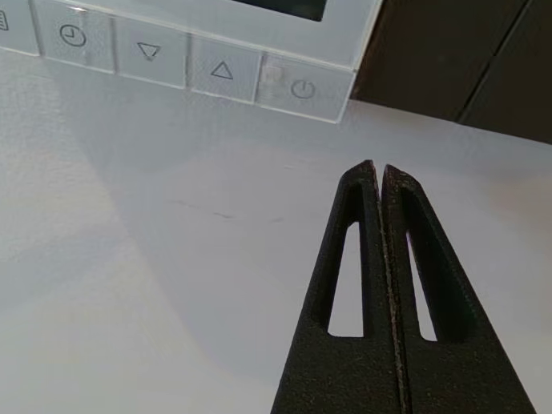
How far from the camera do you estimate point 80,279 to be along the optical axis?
0.216m

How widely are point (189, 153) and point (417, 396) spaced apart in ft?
0.354

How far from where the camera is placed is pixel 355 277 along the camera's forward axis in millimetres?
204

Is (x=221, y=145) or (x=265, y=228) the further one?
(x=265, y=228)

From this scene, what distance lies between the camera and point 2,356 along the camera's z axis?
0.269 m

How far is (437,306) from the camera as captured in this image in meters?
0.096

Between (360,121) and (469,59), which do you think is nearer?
(469,59)

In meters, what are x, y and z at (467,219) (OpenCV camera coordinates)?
(0.064, 0.004, 0.170)

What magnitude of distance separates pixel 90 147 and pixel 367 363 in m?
0.117

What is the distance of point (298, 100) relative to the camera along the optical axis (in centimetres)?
12.0

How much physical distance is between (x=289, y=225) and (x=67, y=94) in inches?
3.09

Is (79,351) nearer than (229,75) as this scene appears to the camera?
No

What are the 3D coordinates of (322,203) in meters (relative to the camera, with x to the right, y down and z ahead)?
(0.016, -0.001, 0.170)

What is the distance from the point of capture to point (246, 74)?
4.60 inches

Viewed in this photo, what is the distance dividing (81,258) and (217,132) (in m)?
0.087

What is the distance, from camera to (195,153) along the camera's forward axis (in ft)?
0.526

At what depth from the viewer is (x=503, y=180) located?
0.155 meters

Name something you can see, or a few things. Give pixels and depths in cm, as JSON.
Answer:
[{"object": "white wall control panel", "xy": [175, 22], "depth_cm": 11.0}]
